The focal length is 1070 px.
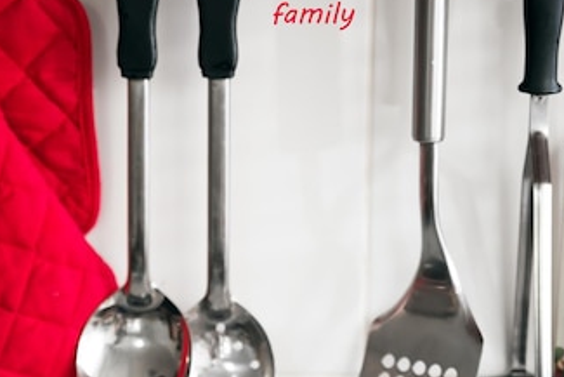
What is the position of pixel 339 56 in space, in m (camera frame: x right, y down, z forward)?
(0.04, -0.10, 0.78)

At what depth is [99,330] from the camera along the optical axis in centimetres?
77

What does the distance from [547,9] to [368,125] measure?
0.16 m

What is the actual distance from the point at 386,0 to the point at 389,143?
0.10 meters

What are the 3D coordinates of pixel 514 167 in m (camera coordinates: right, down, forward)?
(0.17, -0.02, 0.79)

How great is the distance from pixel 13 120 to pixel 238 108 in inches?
6.4

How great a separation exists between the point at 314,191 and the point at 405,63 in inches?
4.5

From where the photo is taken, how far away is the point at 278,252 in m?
0.81

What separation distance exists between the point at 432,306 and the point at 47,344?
27cm

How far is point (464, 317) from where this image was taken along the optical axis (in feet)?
2.50

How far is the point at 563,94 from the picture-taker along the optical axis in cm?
78

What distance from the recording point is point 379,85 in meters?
0.79

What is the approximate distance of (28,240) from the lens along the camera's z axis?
0.74 meters

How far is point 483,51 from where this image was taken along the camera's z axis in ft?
2.55

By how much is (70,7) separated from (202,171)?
0.15m

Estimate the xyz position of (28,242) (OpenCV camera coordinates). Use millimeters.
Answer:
(-175, 37, 740)

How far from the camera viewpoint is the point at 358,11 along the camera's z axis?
2.55 ft

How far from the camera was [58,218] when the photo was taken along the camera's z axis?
0.75 meters
